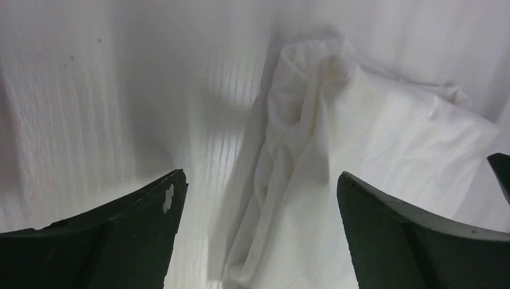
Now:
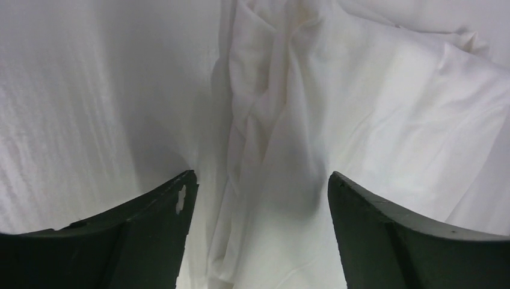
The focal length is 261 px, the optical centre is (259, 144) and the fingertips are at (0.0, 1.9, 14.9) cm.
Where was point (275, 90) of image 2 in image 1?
[305, 124]
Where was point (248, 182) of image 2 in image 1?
[271, 199]
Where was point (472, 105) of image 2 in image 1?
[455, 146]
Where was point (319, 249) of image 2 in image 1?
[326, 259]
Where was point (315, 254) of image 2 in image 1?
[323, 263]
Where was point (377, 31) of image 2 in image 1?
[385, 85]
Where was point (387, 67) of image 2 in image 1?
[388, 113]
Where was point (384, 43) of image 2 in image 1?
[390, 94]
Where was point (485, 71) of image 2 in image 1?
[466, 119]
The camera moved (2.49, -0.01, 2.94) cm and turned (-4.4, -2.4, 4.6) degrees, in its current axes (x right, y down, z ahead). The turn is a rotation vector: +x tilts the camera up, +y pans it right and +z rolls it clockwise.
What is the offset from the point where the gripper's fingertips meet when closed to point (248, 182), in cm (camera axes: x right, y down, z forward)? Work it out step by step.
Match in image 1: (271, 199)
Lens distortion: small
Without the rotation = (271, 199) rotated by (4.4, 2.4, -4.6) degrees = (285, 177)
Disparity in x = 285 - 248 = 37 px
Pixels from centre = 285 - 259 = 26 px
Depth = (focal length * move right - pixels from centre * move ahead) / disparity = (261 * 2.49 - 26 * 2.94) / 37 = (649.89 - 76.44) / 37 = 573.45 / 37 = 15.5 cm
Right of the camera = (x - centre x) * depth / focal length = (248 - 259) * 15.5 / 261 = -0.7 cm
Down from the camera = (y - centre y) * depth / focal length = (182 - 144) * 15.5 / 261 = 2.3 cm
Offset = (right, down, depth) - fingertips = (-0.7, 2.3, 15.5) - (0.0, 1.9, 14.9) = (-0.7, 0.4, 0.6) cm
Would closing now pinch that exact spot? yes
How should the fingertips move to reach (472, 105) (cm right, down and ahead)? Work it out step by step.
Match in image 1: (455, 146)
Lens distortion: small
Without the rotation = (455, 146) rotated by (4.4, 2.4, -4.6) degrees = (472, 109)
Disparity in y = 109 - 105 = 4 px, too small to triangulate
Depth ~ 20.1 cm
Right of the camera ~ 16.7 cm
Down from the camera ~ -3.1 cm
Offset = (right, down, depth) - fingertips = (16.7, -3.1, 20.1) - (0.0, 1.9, 14.9) = (16.7, -5.0, 5.2) cm
Would closing now pinch that exact spot? no
